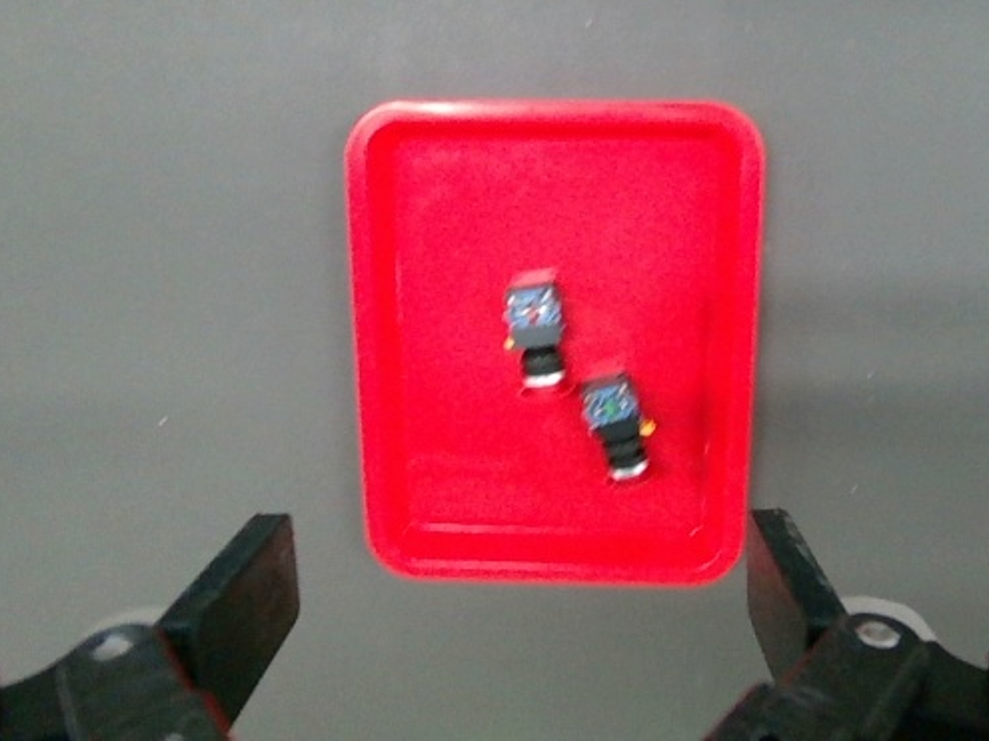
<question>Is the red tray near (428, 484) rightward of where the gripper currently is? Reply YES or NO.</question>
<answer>NO.</answer>
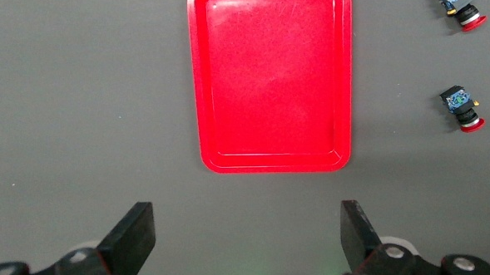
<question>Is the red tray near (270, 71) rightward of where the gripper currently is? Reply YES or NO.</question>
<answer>YES.</answer>
